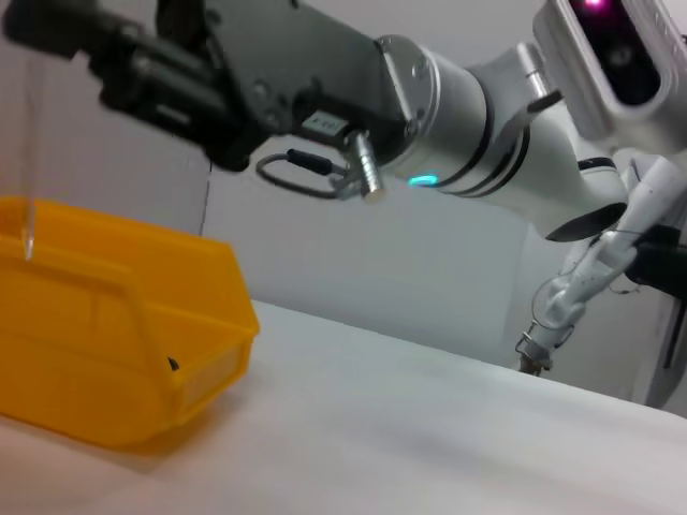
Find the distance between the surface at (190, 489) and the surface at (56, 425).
4.0 in
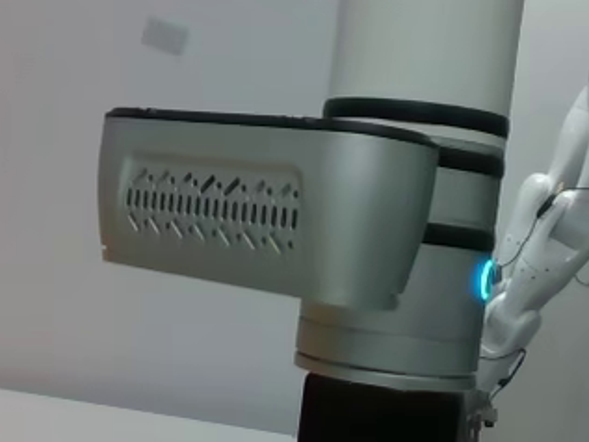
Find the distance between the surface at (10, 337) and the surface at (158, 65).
9.0 in
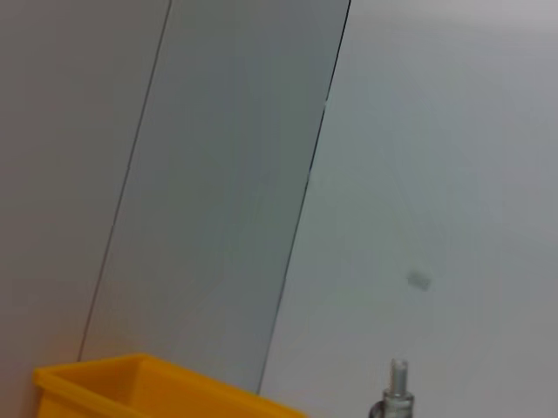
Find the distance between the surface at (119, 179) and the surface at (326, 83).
18.3 in
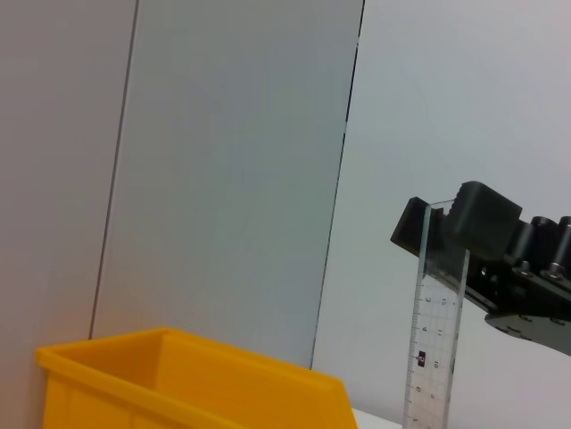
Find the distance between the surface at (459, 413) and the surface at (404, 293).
6.3 in
